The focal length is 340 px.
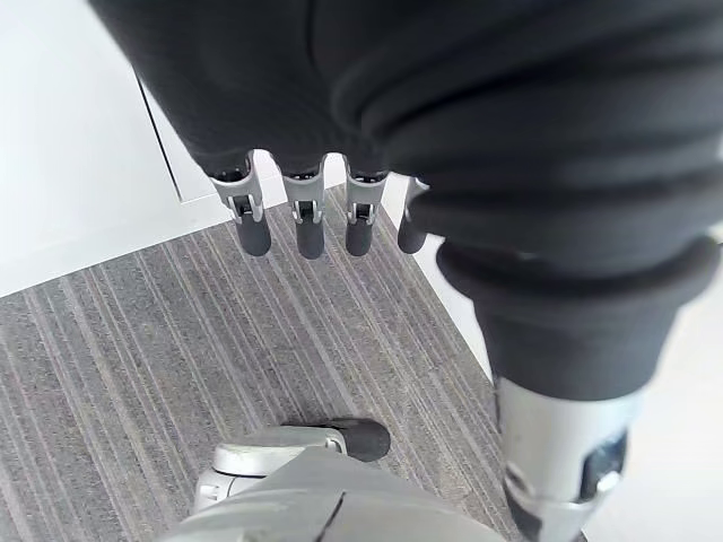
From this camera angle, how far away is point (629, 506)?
22.12 inches

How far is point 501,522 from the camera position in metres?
0.610

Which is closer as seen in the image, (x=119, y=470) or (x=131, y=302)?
(x=119, y=470)

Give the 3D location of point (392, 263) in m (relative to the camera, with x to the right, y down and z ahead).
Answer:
(0.046, -0.033, 0.719)

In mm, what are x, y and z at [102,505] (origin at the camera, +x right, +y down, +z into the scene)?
(-363, 306, 456)

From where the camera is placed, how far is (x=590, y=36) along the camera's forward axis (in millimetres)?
38

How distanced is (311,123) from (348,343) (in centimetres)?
59.4

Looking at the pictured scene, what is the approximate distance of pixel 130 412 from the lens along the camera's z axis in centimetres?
51.0

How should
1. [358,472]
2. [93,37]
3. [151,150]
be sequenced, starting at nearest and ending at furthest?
[358,472] → [93,37] → [151,150]

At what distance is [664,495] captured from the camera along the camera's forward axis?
1.603ft

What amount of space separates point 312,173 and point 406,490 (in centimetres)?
17.6

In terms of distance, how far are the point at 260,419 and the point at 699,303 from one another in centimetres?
59.8

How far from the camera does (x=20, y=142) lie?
0.312 metres

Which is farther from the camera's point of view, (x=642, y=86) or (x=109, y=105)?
(x=109, y=105)

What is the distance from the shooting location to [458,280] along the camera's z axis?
2.73 inches

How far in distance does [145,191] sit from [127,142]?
0.328 feet

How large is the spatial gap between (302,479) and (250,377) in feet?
1.375

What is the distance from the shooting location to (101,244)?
519mm

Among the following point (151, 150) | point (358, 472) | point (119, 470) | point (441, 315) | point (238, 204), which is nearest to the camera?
point (238, 204)

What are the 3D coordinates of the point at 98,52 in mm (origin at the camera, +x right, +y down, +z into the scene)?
(-223, -185, 278)

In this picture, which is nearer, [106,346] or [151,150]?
[151,150]

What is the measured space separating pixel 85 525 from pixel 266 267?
17.38 inches

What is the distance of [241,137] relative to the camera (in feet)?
0.262
